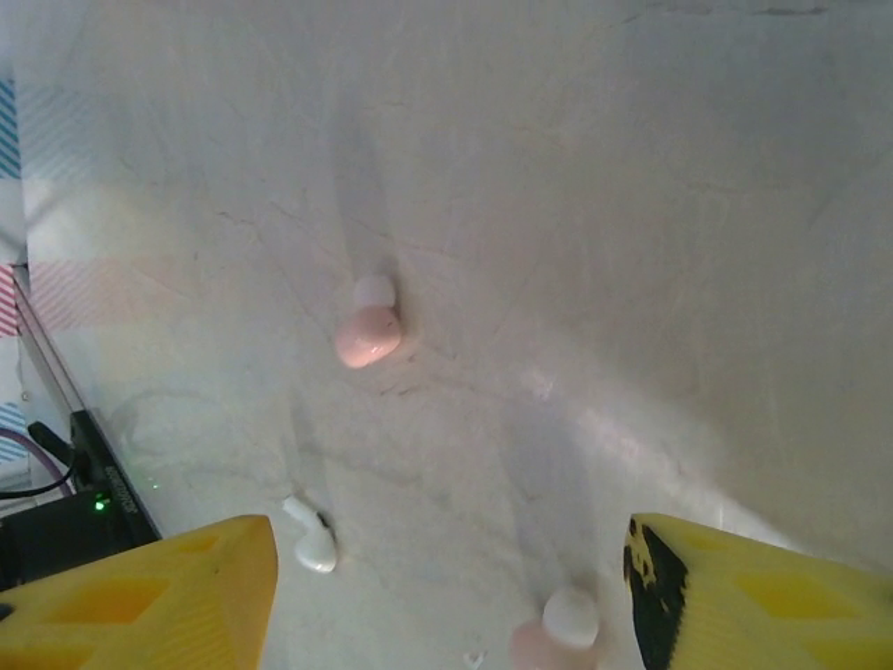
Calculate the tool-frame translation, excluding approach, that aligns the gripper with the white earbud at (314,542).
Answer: 4.7 cm left and 8.1 cm down.
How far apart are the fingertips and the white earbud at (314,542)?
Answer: 12.0 cm.
